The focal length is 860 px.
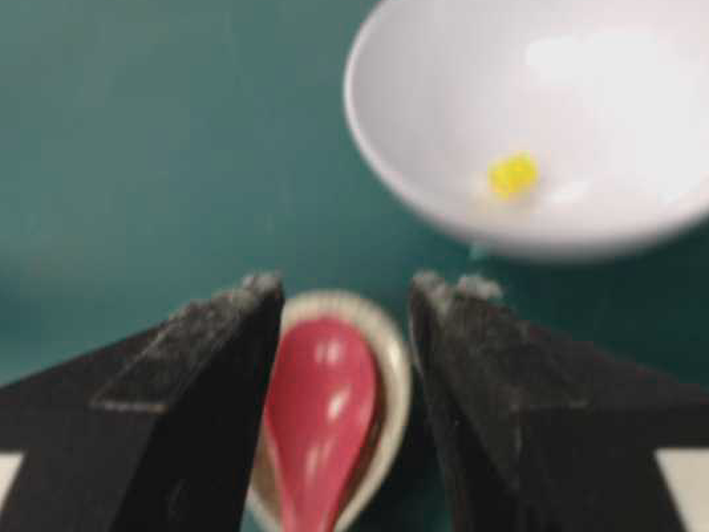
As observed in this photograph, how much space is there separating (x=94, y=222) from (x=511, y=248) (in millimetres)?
200

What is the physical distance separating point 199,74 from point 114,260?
0.122 m

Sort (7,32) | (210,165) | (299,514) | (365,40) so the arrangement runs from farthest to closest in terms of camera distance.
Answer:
(7,32) > (210,165) > (365,40) > (299,514)

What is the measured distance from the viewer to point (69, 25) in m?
0.488

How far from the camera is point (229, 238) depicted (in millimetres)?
376

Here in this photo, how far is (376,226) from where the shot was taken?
1.211 feet

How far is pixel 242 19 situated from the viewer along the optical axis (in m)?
0.471

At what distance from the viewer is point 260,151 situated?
1.332 ft

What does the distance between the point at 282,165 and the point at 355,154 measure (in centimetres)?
3.4

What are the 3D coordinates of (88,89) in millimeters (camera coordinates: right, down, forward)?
(-139, -92, 451)

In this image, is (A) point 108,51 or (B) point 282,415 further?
(A) point 108,51

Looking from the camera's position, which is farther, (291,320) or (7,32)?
(7,32)

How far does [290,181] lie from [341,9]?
126 mm

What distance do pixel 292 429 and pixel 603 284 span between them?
134 millimetres

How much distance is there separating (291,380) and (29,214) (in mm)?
171

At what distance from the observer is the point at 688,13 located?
33.9cm

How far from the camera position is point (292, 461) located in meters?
0.291

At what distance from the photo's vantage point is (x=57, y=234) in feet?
1.278

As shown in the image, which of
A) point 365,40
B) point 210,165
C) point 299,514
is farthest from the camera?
point 210,165

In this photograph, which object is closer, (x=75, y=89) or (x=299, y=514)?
(x=299, y=514)

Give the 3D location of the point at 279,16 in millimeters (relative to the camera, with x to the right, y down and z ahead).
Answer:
(-41, -136, 469)

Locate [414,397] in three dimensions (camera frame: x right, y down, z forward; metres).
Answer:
(0.022, 0.048, 0.317)

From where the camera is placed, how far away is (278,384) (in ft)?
1.008
